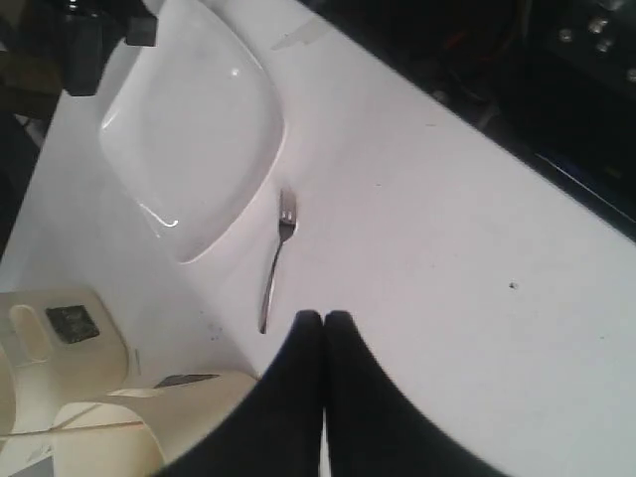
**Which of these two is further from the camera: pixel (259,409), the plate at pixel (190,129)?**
plate at pixel (190,129)

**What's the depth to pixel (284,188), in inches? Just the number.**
19.2

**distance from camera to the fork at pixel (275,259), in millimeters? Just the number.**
499

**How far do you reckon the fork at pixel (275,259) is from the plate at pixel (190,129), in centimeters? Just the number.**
19.3

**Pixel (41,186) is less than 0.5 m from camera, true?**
no

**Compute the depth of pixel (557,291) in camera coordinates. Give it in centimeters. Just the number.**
35.2

